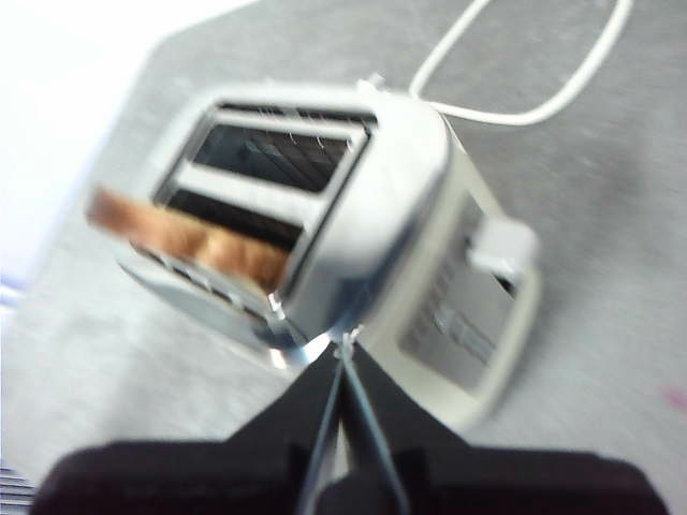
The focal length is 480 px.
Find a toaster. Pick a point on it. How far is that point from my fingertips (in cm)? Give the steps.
Where the fingertips would meet: at (351, 349), depth: about 13.4 cm
Toaster: at (409, 263), depth: about 21.1 cm
Forward = object depth - fingertip depth = 21.1 - 13.4 = 7.7 cm
Right of the fingertips: about 2.5 cm
Down from the fingertips: about -2.3 cm
Total distance = sqrt(forward^2 + right^2 + down^2) = sqrt(7.7^2 + 2.5^2 + (-2.3)^2) = 8.4 cm
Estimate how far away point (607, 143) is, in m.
0.37
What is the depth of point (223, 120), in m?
0.33
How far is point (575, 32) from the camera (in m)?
0.42
